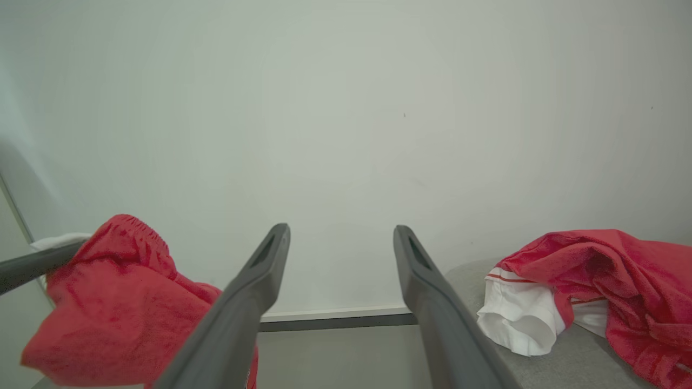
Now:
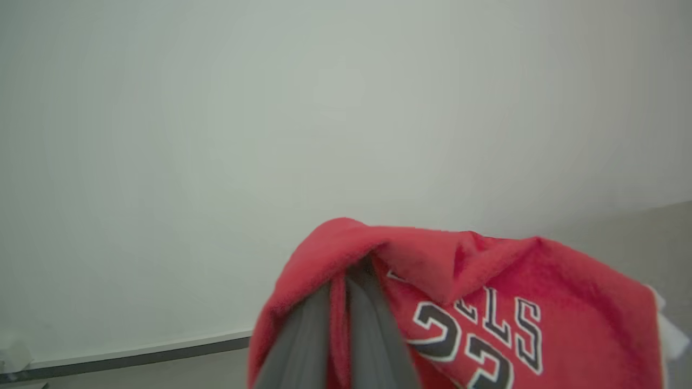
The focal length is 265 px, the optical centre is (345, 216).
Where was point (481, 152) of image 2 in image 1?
[595, 140]
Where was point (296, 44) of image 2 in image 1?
[388, 17]
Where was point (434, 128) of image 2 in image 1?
[539, 110]
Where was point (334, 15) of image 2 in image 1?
out of view
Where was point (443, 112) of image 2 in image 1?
[552, 91]
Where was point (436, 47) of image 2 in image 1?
[551, 15]
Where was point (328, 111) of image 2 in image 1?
[417, 90]
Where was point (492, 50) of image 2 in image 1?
[620, 18]
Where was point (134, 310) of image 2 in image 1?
[215, 282]
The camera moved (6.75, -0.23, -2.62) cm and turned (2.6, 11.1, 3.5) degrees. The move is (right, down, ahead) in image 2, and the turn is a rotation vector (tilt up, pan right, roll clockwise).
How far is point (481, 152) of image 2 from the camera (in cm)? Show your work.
Same point in image 1: (595, 140)
Lens distortion: too large to triangulate
Depth by eye ≈ 69.8 cm
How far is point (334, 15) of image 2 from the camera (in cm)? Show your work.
Same point in image 1: out of view, so can't triangulate
Depth by eye ≈ 56.7 cm
